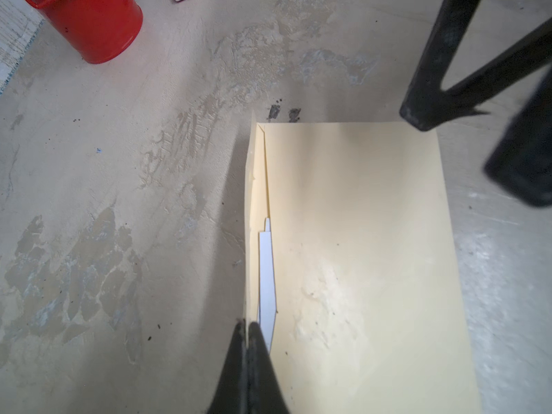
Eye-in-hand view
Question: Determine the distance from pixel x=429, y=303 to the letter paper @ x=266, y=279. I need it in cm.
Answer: ~8.3 centimeters

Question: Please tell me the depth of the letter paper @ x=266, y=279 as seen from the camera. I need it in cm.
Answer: ~13.7 centimeters

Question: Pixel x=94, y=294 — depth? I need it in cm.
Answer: ~16.0 centimeters

